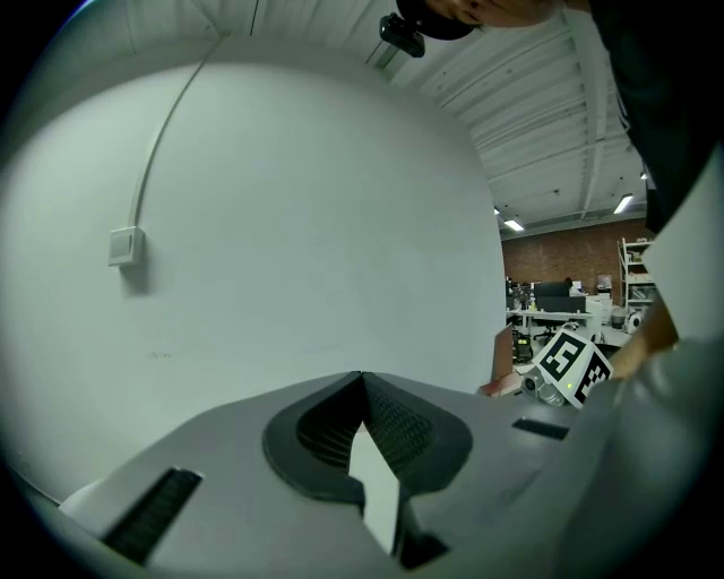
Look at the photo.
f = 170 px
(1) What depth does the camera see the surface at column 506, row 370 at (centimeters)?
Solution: 120.2
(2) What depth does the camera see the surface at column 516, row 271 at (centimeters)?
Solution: 467.0
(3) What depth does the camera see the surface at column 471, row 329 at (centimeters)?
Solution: 88.0
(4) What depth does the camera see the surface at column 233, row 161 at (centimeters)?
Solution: 35.2
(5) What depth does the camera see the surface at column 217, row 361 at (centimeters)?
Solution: 33.5
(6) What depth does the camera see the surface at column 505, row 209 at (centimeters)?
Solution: 317.8
